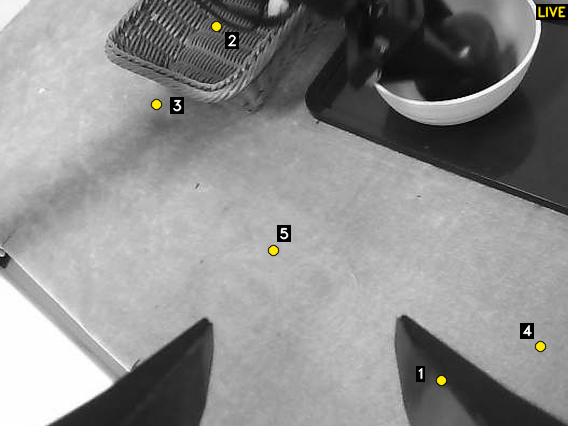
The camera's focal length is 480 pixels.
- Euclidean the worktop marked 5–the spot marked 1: 12 inches
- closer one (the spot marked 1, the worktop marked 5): The spot marked 1
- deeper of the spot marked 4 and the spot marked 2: The spot marked 2
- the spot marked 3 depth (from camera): 20 inches
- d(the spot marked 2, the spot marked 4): 17 inches
